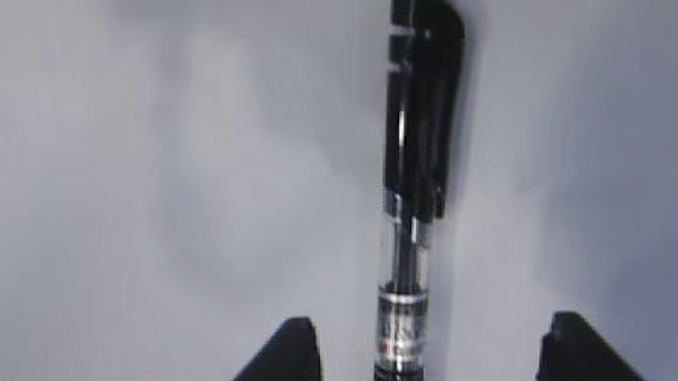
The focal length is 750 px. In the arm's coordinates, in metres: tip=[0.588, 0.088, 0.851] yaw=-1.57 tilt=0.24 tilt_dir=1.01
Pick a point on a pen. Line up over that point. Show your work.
Pen: pixel (410, 302)
Where the gripper would land: (468, 217)
Offset right in the picture ≈ -0.012 m
Offset up in the picture ≈ -0.016 m
Picture right, in the arm's axes = (cos(yaw), sin(yaw)) = (cos(-1.57), sin(-1.57)) = (0.001, -1.000)
Picture up, in the arm's axes = (-sin(yaw), cos(yaw)) = (1.000, 0.001)
Move = offset right × picture right + offset up × picture up = -0.012 × (0.001, -1.000) + (-0.016) × (1.000, 0.001) = (-0.016, 0.012) m
Target = tip + move = (0.588, 0.088) + (-0.016, 0.012) = (0.572, 0.100) m
Length of the move = √((-0.016)² + 0.012²) = 0.02000 m
Lined up before moving (within 0.02 m)? 0.02000 ≥ 0.02, so no
